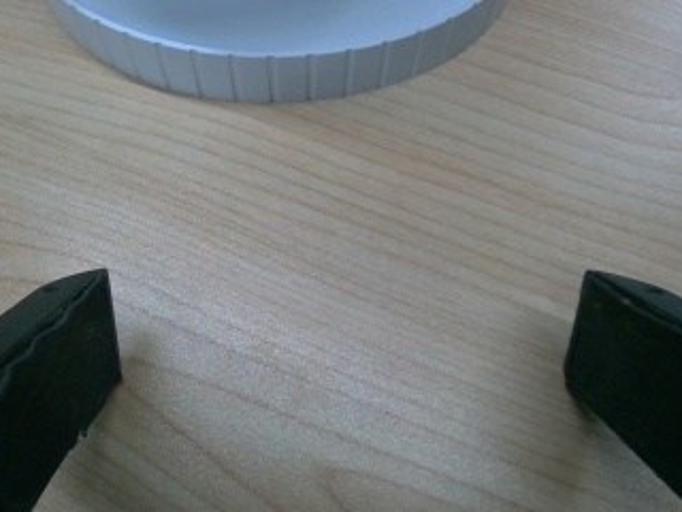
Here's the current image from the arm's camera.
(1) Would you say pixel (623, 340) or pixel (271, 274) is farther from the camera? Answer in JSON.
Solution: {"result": "pixel (271, 274)"}
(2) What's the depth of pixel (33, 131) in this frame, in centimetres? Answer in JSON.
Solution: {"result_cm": 11.8}
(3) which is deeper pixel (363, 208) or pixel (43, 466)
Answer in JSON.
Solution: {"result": "pixel (363, 208)"}
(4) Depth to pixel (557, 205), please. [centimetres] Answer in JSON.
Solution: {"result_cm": 11.8}
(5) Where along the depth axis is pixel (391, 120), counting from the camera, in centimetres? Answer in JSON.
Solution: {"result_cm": 12.8}
